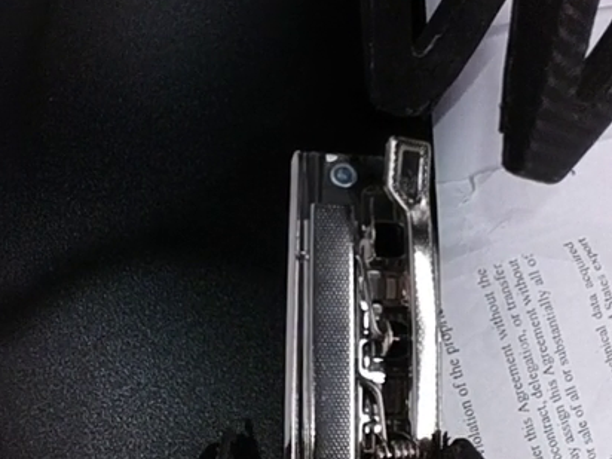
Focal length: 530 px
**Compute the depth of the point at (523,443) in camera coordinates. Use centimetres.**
10.3cm.

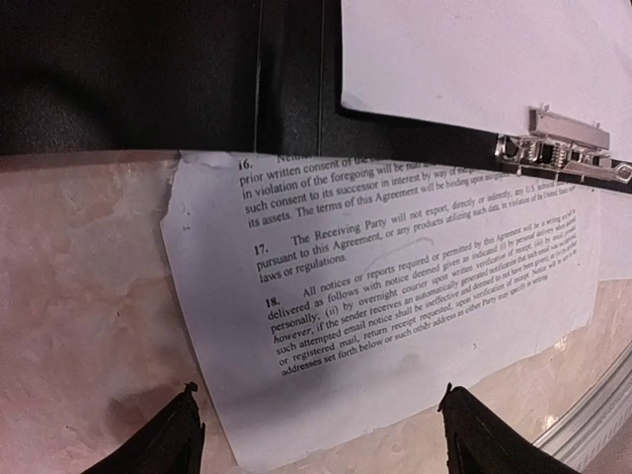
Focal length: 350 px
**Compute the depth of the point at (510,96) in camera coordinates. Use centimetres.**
11.4cm.

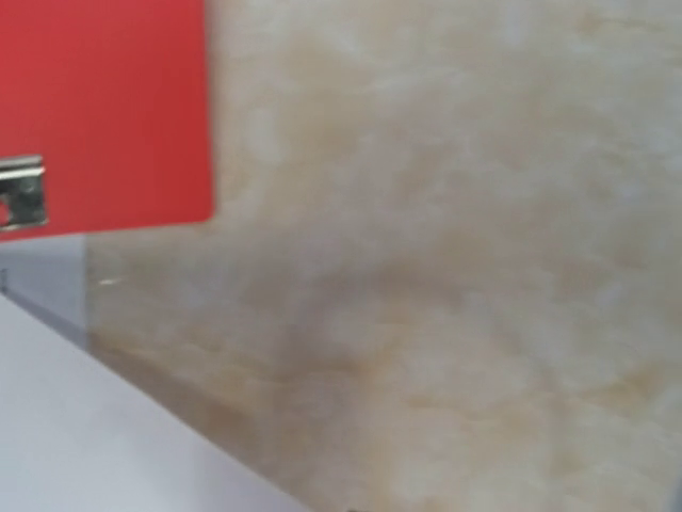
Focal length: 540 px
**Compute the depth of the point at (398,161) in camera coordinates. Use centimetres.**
24.5cm.

